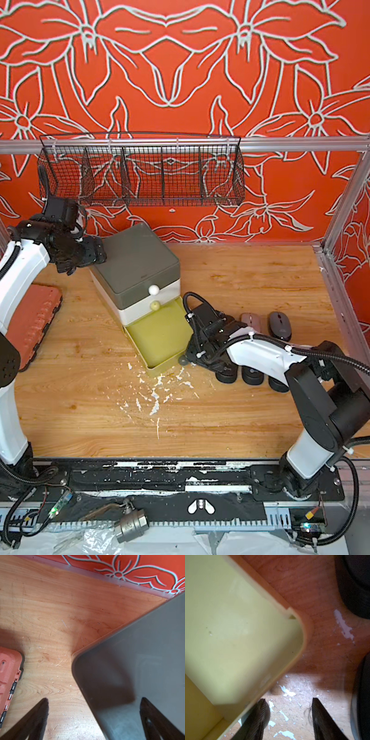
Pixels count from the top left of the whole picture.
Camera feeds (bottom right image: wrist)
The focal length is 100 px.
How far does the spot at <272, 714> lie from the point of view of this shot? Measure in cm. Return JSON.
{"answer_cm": 14.1}
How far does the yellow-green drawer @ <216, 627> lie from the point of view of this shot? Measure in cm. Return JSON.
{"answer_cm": 12.3}
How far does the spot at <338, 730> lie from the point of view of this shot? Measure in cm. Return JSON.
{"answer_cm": 5.7}
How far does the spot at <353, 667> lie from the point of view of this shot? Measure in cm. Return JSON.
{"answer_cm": 8.9}
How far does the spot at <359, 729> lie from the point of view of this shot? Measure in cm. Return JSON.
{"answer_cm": 6.9}
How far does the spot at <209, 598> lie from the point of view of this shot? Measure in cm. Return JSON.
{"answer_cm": 11.6}
